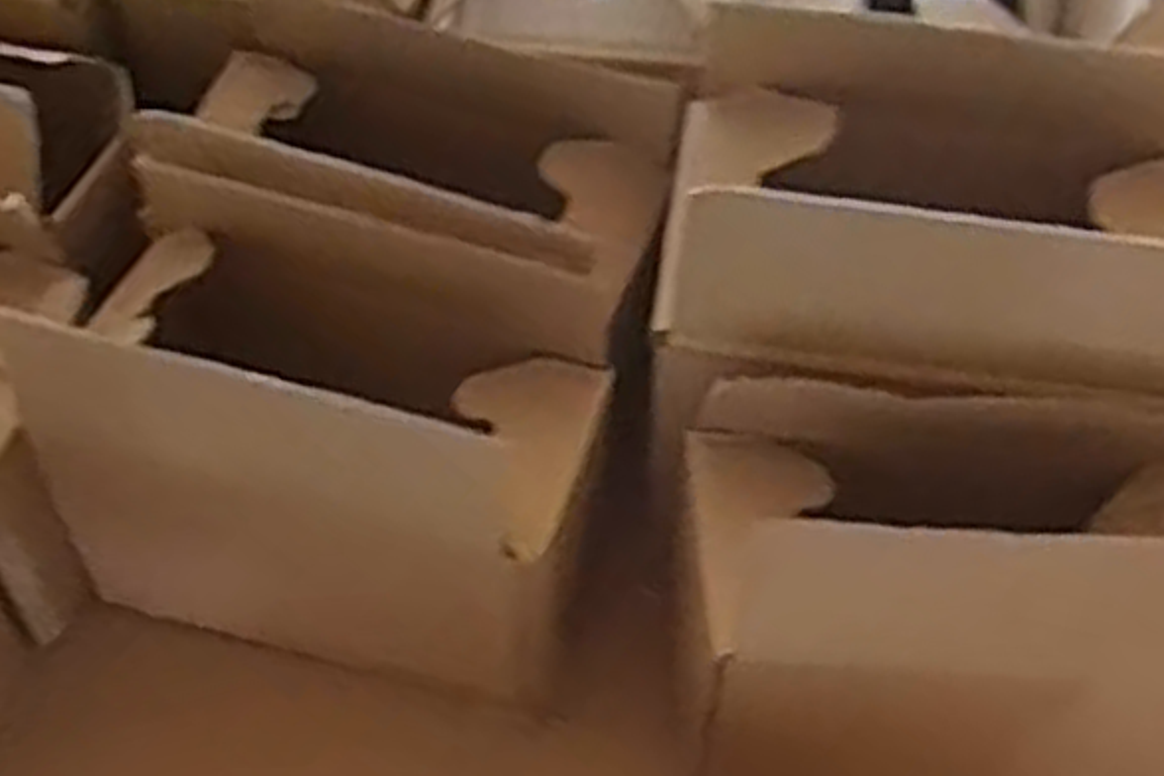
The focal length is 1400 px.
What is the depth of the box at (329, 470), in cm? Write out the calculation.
Edge pixels: (0, 329), (586, 470)
True size ≈ 24.9 cm
Size in the image = √((586 − 0)² + (470 − 329)²) = 603 px
Distance = focal length × true size / size in the image = 1400 × 24.9 / 603 = 57.8 cm
